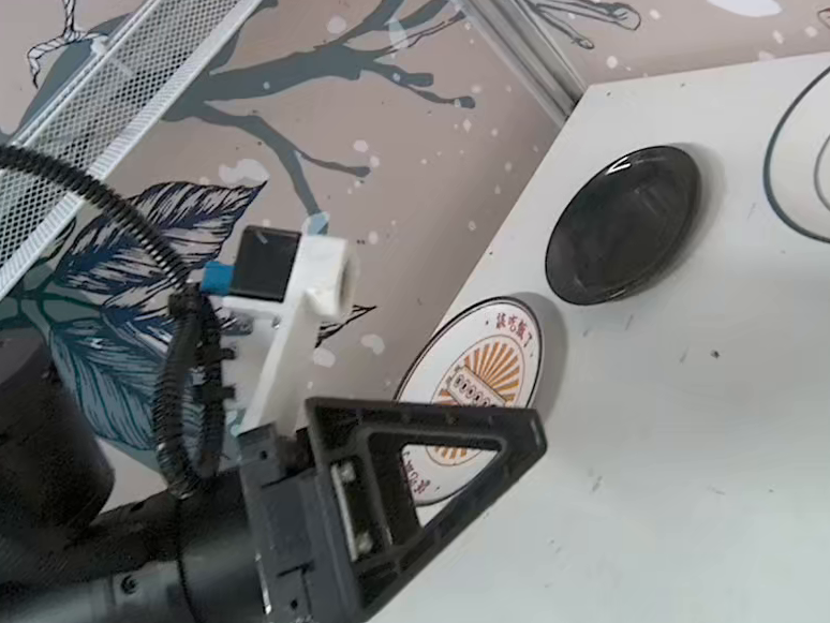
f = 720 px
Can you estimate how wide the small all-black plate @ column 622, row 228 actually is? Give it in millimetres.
149
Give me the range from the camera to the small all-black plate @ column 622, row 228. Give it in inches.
24
